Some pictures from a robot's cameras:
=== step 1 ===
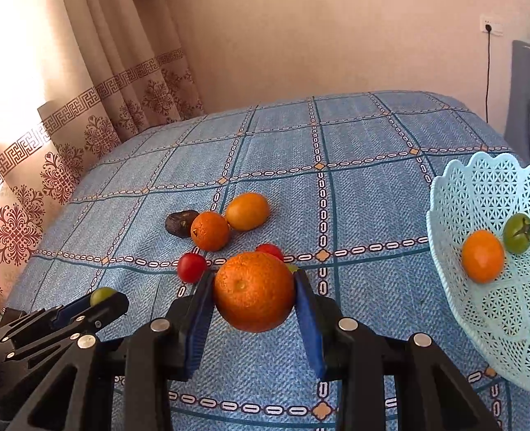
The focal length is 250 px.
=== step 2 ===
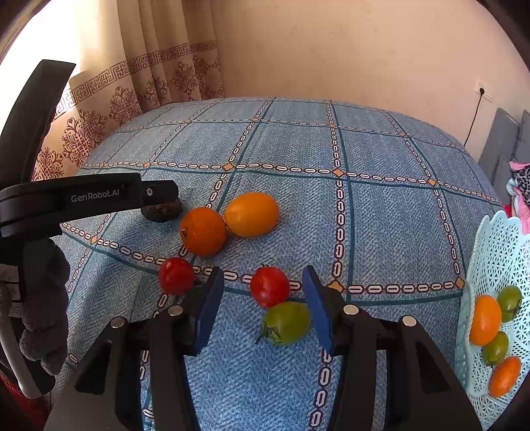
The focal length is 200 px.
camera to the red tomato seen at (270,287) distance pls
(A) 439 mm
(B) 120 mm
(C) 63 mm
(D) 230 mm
B
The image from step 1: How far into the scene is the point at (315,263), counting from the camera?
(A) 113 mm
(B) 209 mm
B
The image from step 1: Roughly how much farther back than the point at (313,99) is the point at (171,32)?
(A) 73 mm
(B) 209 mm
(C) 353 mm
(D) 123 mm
C
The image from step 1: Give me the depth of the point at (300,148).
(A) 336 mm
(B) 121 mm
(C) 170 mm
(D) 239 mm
A
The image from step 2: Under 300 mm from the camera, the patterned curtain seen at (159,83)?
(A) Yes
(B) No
B
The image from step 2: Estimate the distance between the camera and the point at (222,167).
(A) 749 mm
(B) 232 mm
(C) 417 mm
B
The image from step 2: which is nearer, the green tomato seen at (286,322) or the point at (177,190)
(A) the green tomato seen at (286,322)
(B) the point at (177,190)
A
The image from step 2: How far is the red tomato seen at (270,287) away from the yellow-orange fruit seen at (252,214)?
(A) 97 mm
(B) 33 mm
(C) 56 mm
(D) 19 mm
C
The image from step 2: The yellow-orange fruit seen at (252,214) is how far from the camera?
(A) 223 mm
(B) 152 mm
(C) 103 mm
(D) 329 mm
B
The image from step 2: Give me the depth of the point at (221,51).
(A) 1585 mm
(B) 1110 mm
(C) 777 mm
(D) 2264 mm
C
